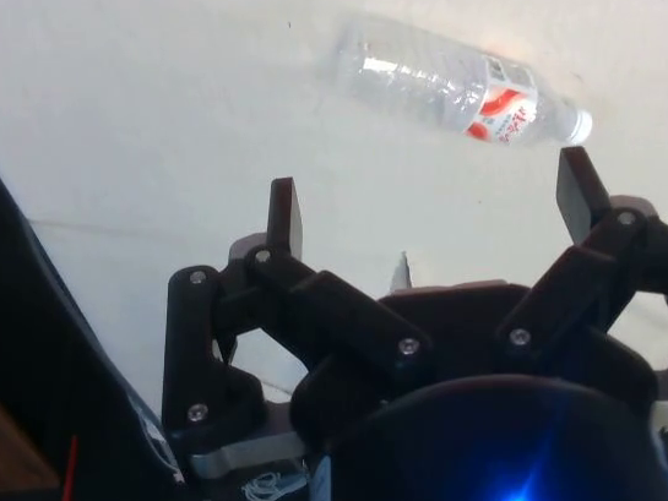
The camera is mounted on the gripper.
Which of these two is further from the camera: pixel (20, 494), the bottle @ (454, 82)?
pixel (20, 494)
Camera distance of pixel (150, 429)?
108.3 centimeters
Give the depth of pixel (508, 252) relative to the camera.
83.8 centimeters
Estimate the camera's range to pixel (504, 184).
75.8 centimeters
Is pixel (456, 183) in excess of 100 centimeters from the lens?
no
